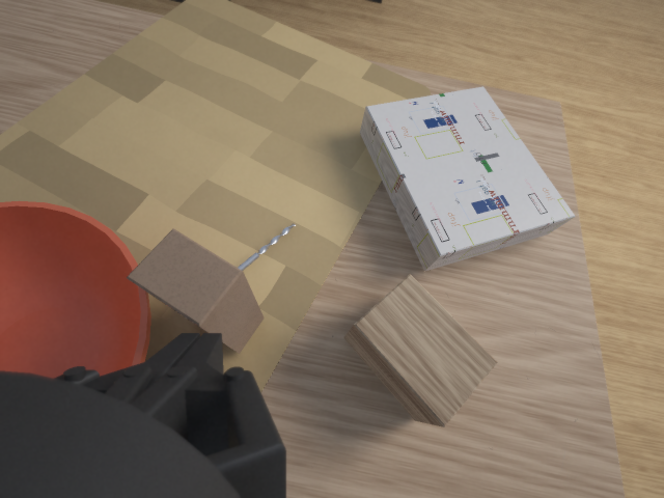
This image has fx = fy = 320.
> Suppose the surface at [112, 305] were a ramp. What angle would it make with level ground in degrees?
36
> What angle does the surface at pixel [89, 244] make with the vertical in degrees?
28
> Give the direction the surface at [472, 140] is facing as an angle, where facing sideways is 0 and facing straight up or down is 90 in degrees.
90
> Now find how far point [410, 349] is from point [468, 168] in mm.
139
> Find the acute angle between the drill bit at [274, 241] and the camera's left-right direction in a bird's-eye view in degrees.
46
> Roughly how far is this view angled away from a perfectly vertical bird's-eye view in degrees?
25
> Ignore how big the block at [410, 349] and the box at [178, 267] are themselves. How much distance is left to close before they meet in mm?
50
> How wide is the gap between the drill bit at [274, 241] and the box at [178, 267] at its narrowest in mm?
6
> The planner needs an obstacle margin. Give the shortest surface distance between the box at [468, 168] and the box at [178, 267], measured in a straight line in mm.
111
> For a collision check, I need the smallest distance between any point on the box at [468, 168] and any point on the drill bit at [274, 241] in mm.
75
